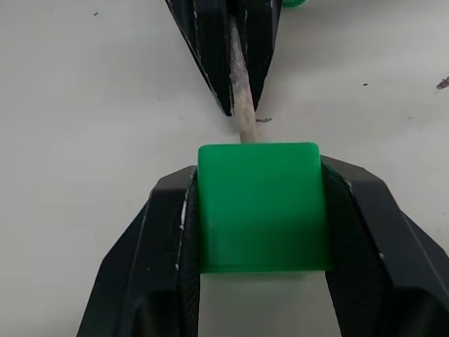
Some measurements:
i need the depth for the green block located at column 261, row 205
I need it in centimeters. That's 8.1 centimeters.
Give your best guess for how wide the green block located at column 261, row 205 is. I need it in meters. 0.026 meters or so.
